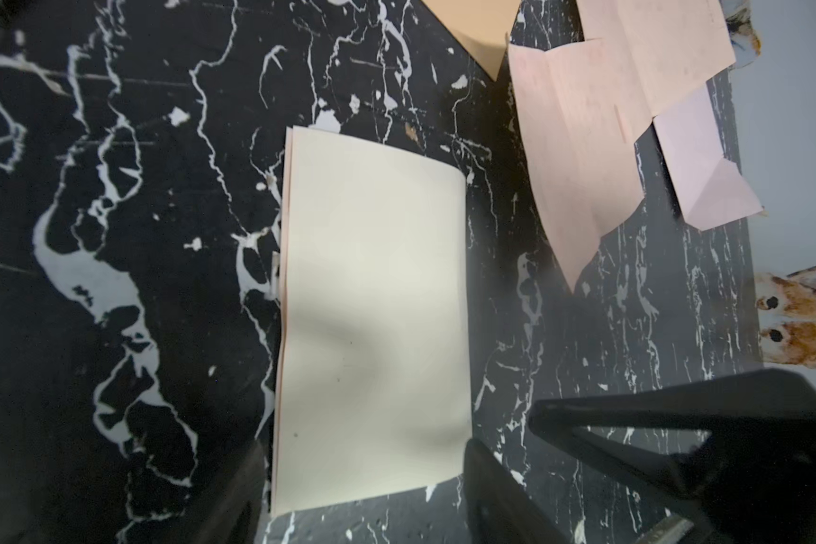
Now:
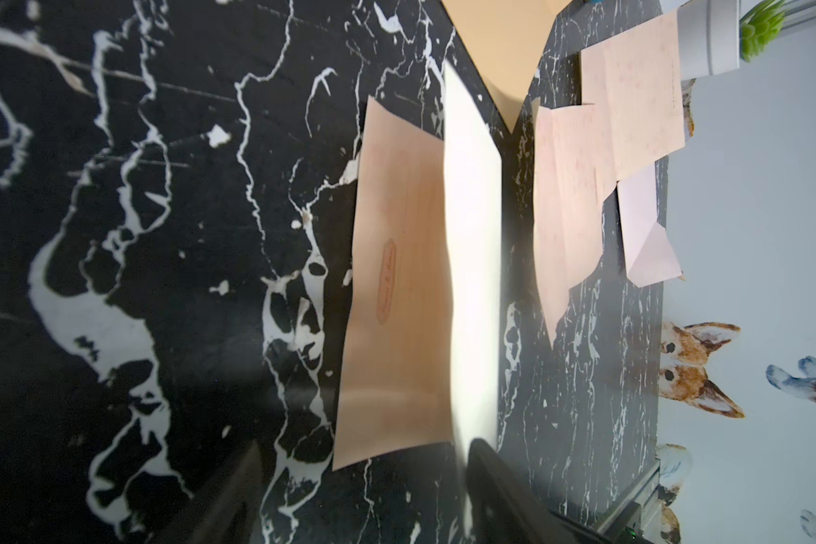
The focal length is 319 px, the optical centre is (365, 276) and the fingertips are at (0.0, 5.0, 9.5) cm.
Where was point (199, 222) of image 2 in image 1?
[169, 189]
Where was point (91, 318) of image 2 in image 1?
[84, 271]
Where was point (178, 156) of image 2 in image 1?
[145, 136]
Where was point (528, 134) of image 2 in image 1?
[511, 80]
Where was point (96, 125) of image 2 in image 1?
[75, 118]
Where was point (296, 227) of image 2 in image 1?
[261, 188]
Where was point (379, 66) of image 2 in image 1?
[330, 37]
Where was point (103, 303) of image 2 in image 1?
[93, 258]
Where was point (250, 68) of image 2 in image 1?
[202, 56]
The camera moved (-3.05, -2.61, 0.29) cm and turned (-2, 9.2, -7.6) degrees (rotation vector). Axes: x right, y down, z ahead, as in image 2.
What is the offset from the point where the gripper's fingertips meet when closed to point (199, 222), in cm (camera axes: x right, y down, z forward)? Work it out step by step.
Same point in image 1: (169, 189)
Lens distortion: small
Without the rotation = (169, 189) rotated by (2, -9.2, 7.6) degrees = (104, 133)
Disparity in x = 104 - 199 = -95 px
Pixels from centre = 104 - 365 = -261 px
Depth = (focal length · move right - pixels from centre · move ahead) / disparity = (319 · (-3.05) - (-261) · 0.29) / (-95) = (-972.95 - (-75.69)) / (-95) = -897.26 / (-95) = 9.4 cm
Right of the camera = (x - centre x) · depth / focal length = (199 - 365) · 9.4 / 319 = -4.9 cm
Down from the camera = (y - centre y) · depth / focal length = (222 - 276) · 9.4 / 319 = -1.6 cm
Offset = (right, down, depth) - fingertips = (-4.9, -1.6, 9.4) - (0.0, 5.0, 9.5) = (-4.9, -6.6, -0.1) cm
Between the fingers? no
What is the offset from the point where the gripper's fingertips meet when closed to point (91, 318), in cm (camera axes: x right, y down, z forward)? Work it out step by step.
Same point in image 1: (84, 271)
Lens distortion: small
Without the rotation = (84, 271) rotated by (2, -9.2, 7.6) degrees = (-19, 210)
Disparity in x = -19 - 91 = -110 px
Pixels from centre = -19 - 365 = -384 px
Depth = (focal length · move right - pixels from centre · move ahead) / disparity = (319 · (-3.05) - (-384) · 0.29) / (-110) = (-972.95 - (-111.36)) / (-110) = -861.59 / (-110) = 7.8 cm
Right of the camera = (x - centre x) · depth / focal length = (91 - 365) · 7.8 / 319 = -6.7 cm
Down from the camera = (y - centre y) · depth / focal length = (318 - 276) · 7.8 / 319 = 1.0 cm
Offset = (right, down, depth) - fingertips = (-6.7, 1.0, 7.8) - (0.0, 5.0, 9.5) = (-6.7, -4.0, -1.7) cm
Between the fingers? no
